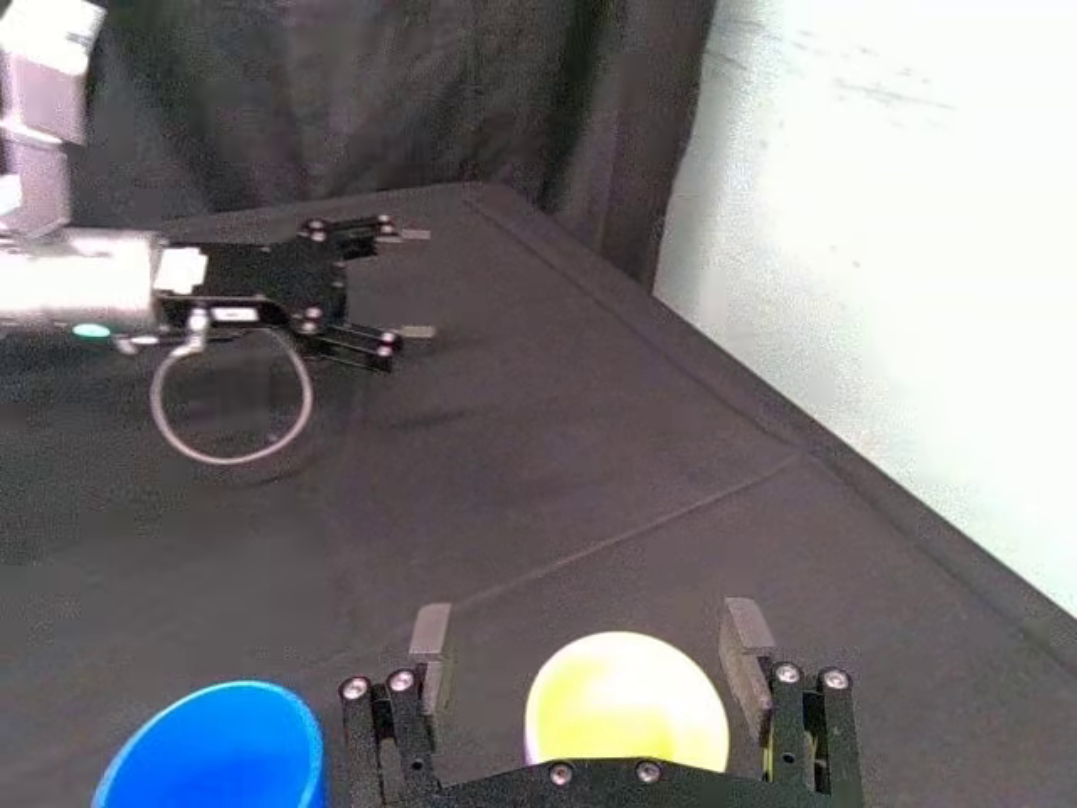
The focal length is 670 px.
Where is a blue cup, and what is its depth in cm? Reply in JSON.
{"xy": [211, 751], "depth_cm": 23.5}
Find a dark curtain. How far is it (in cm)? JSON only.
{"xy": [339, 86], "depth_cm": 71.2}
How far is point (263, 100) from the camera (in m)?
0.70
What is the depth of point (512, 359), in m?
0.54
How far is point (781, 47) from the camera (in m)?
0.74
